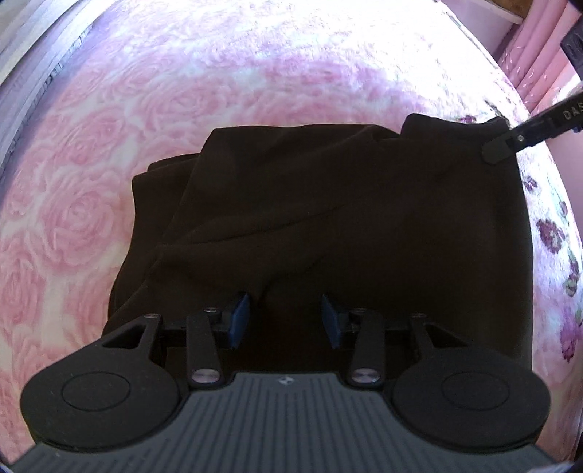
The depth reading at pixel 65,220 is 20.7 centimetres.
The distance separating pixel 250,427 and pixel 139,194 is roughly 21.1 centimetres.
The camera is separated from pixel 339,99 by 25.5 centimetres.
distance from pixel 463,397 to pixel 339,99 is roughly 28.0 centimetres
